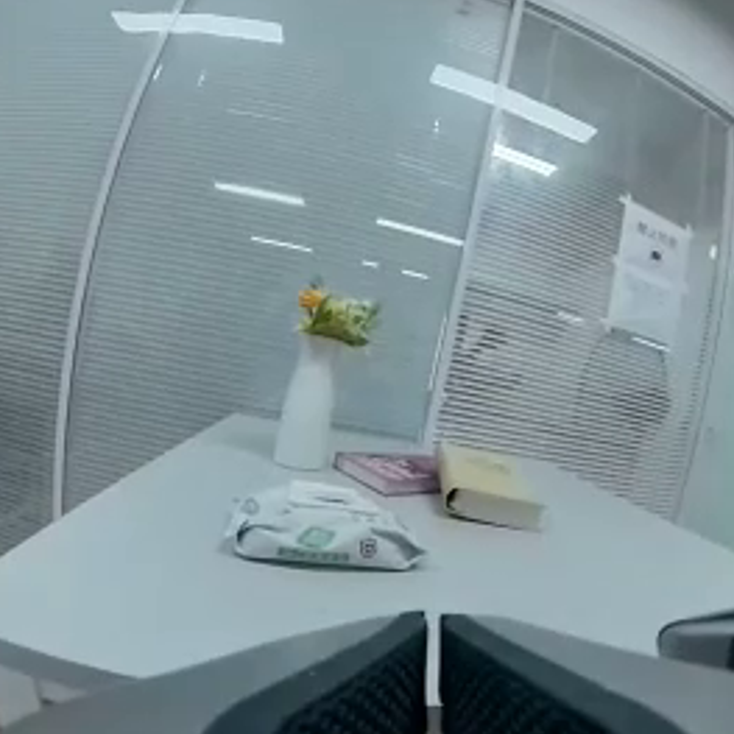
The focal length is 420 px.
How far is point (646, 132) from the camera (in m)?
1.359
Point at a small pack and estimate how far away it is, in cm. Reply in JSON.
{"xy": [327, 523], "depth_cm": 39.8}
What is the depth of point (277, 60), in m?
1.049
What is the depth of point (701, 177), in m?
1.444
